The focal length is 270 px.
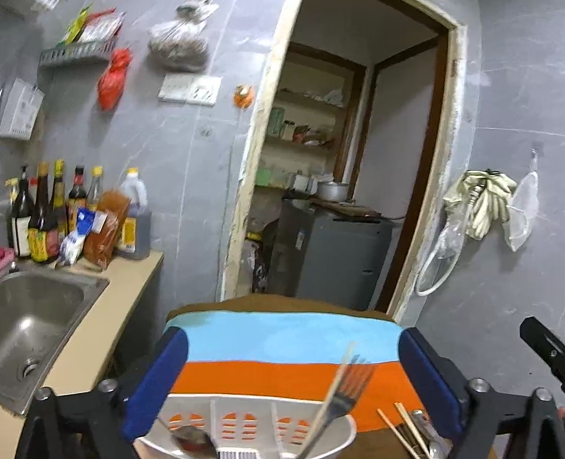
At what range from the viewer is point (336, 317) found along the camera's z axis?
1.873 ft

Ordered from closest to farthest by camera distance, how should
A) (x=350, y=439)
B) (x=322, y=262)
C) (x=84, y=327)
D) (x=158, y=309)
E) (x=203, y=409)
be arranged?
(x=350, y=439), (x=203, y=409), (x=84, y=327), (x=158, y=309), (x=322, y=262)

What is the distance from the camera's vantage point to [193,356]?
37.5cm

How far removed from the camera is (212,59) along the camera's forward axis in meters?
0.652

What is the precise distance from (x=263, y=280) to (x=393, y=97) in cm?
159.4

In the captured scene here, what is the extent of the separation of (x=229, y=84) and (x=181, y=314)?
629 millimetres

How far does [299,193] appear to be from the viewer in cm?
204.5

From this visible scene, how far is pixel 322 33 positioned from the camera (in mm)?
1687

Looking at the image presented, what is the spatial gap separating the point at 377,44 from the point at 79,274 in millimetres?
2215

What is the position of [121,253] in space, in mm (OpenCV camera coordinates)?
(-460, 59, 654)

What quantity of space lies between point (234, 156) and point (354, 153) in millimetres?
1482

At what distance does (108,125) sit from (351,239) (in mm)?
1169

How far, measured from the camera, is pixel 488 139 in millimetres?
775

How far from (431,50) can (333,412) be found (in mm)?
1755

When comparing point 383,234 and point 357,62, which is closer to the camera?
point 383,234

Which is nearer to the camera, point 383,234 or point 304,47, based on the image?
point 383,234

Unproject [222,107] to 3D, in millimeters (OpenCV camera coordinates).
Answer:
(-174, -357, 704)

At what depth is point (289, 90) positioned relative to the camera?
6.212 feet

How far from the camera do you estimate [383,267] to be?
1.420 metres

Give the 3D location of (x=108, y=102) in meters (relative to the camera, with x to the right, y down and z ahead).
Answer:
(-0.492, -0.372, 0.569)

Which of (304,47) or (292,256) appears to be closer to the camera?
(292,256)

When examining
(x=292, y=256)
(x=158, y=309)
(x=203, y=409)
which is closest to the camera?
(x=203, y=409)

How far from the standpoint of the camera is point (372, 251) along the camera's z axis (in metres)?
1.370
